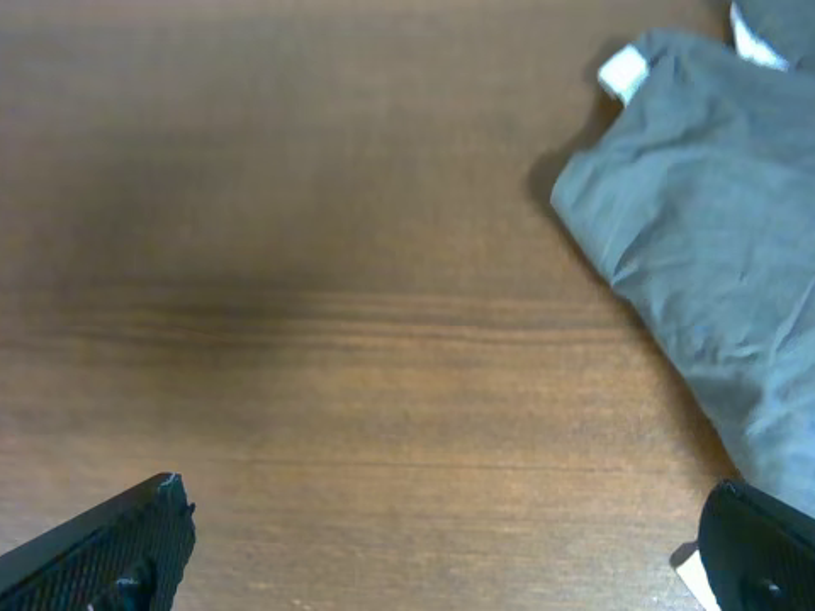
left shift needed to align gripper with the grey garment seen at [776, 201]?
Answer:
no
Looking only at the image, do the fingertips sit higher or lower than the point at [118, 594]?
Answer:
higher
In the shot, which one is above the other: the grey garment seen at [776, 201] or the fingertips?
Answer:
the grey garment seen at [776, 201]
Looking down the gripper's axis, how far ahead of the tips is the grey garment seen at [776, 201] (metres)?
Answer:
0.226
